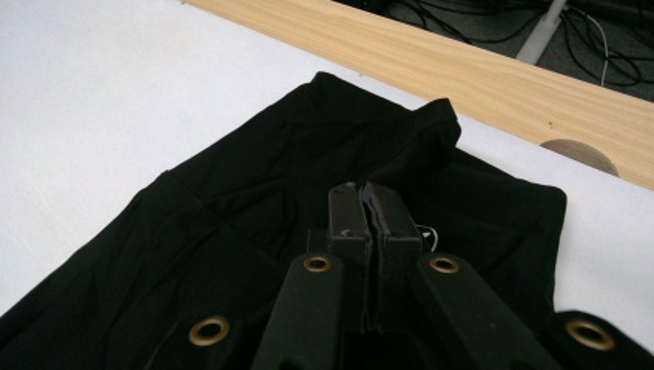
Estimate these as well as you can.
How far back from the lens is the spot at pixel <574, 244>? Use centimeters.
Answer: About 16.3 centimeters.
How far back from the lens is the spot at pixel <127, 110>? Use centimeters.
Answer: About 24.6 centimeters.
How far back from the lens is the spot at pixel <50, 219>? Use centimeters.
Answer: About 20.0 centimeters.
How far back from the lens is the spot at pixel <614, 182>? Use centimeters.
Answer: About 17.9 centimeters.
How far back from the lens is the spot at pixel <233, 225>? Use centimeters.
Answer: About 18.0 centimeters.
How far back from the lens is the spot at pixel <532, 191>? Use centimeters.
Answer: About 17.4 centimeters.
